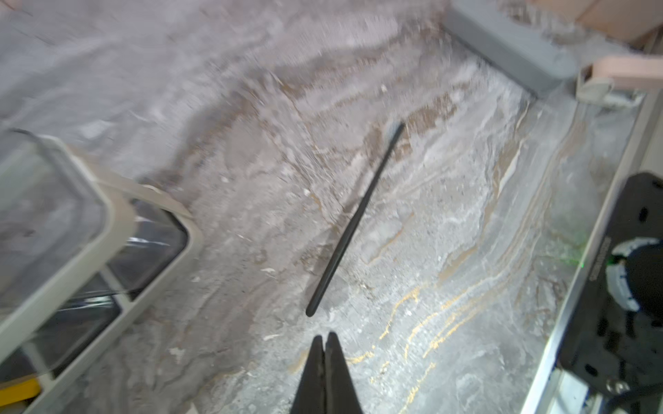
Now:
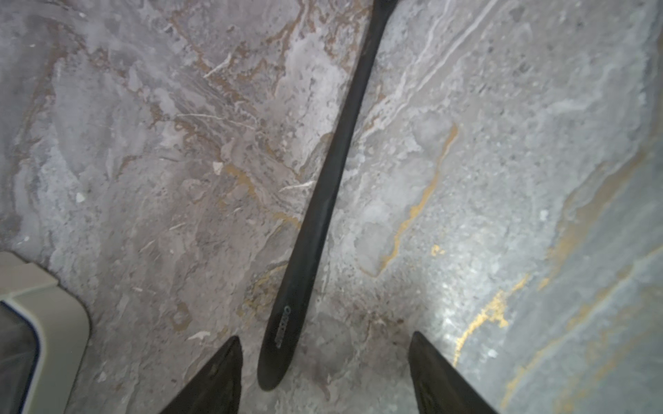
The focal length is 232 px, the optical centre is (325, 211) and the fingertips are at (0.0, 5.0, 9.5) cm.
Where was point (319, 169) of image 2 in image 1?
[355, 210]
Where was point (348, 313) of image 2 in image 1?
[350, 278]
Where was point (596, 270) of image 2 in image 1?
[455, 287]
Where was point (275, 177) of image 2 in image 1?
[333, 206]
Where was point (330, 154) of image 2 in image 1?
[360, 205]
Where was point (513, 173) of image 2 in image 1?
[431, 238]
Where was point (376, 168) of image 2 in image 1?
[378, 218]
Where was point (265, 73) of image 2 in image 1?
[341, 162]
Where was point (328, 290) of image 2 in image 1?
[343, 265]
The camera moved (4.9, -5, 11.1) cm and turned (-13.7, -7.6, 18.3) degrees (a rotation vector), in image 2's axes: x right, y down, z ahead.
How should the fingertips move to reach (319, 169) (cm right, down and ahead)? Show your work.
Match in image 1: (355, 210)
Lens distortion: small
With the camera's turn undone = (355, 210) rotated by (13.7, 7.6, -18.3) degrees = (377, 138)
Disparity in x = 377 - 319 = 58 px
Pixels from centre = 377 - 325 = 52 px
Depth = (focal length × move right - pixels from centre × move ahead) / disparity = (232 × 4.9 - 52 × 11.1) / 58 = (1136.8 - 577.2) / 58 = 559.6 / 58 = 9.6 cm
Right of the camera = (x - centre x) × depth / focal length = (319 - 325) × 9.6 / 232 = -0.2 cm
Down from the camera = (y - centre y) × depth / focal length = (169 - 211) × 9.6 / 232 = -1.7 cm
Offset = (right, down, depth) - fingertips = (-0.2, -1.7, 9.6) - (0.0, 5.0, 9.5) = (-0.2, -6.7, 0.1) cm
Between the fingers? no
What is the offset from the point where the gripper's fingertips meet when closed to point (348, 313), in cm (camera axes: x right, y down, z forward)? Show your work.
Match in image 1: (350, 278)
Lens distortion: small
With the camera's turn undone = (350, 278) rotated by (13.7, 7.6, -18.3) degrees = (391, 207)
Disparity in y = 207 - 313 = -106 px
Pixels from centre = 207 - 211 = -4 px
Depth = (focal length × move down - pixels from centre × move ahead) / disparity = (232 × (-5) - (-4) × 11.1) / (-106) = (-1160 - (-44.4)) / (-106) = -1115.6 / (-106) = 10.5 cm
Right of the camera ≈ 1.1 cm
Down from the camera ≈ 4.4 cm
Offset = (right, down, depth) - fingertips = (1.1, 4.4, 10.5) - (0.0, 5.0, 9.5) = (1.1, -0.6, 1.0) cm
Between the fingers? maybe
